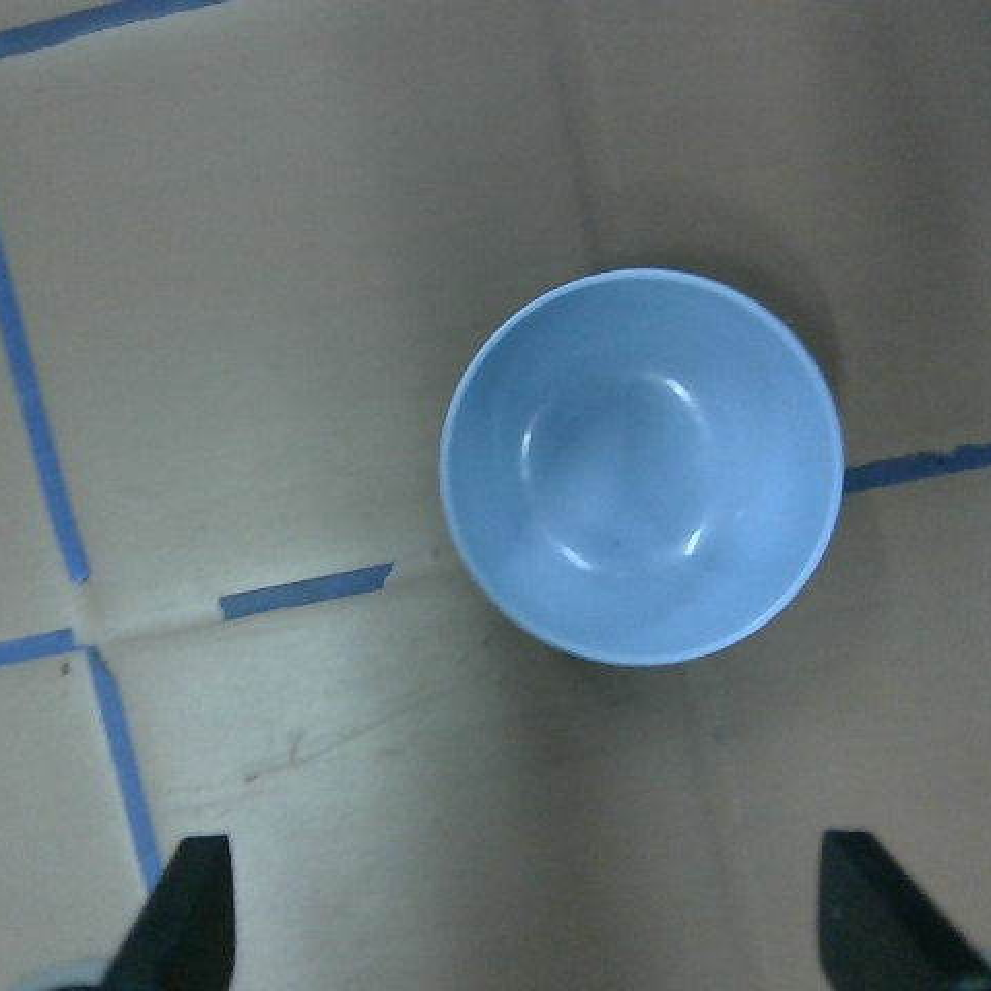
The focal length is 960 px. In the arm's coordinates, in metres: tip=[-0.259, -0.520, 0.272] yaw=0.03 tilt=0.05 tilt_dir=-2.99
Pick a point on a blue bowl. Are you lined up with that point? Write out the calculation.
Blue bowl: pixel (643, 459)
Spot straight below the gripper: (515, 588)
Gap right in the image: about 0.052 m
Gap up in the image: about 0.047 m
Image right, in the arm's axes = (cos(yaw), sin(yaw)) = (cos(0.03), sin(0.03)) = (1.000, 0.030)
Image up, in the arm's axes = (-sin(yaw), cos(yaw)) = (-0.030, 1.000)
Move = gap right * image right + gap up * image up = 0.052 * (1.000, 0.030) + 0.047 * (-0.030, 1.000) = (0.051, 0.049) m
Target = tip + move = (-0.259, -0.520) + (0.051, 0.049) = (-0.208, -0.471) m
Distance to move = sqrt(0.051^2 + 0.049^2) = 0.071 m
Lined up (within 0.02 m)? 0.071 >= 0.02, so no
